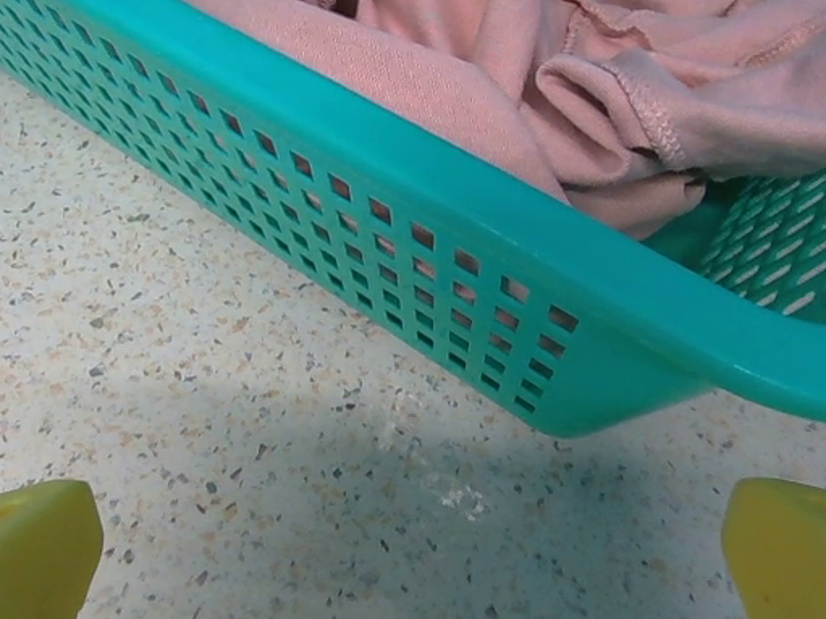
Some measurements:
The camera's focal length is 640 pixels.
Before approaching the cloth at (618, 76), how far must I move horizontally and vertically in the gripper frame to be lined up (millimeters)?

Shift 48 mm right and 50 mm up.

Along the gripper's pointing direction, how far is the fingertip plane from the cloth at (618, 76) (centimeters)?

About 8.1 cm along the axis.

